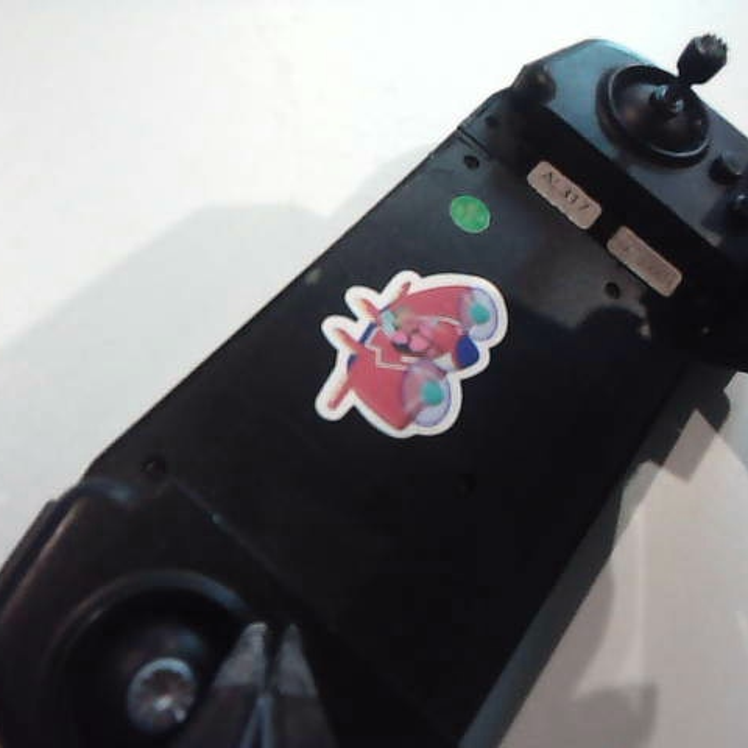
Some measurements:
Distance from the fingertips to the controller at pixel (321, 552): 3.1 centimetres.
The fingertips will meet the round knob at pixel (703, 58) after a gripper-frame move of 9.3 centimetres to the right, 6.4 centimetres up and 11.8 centimetres forward.
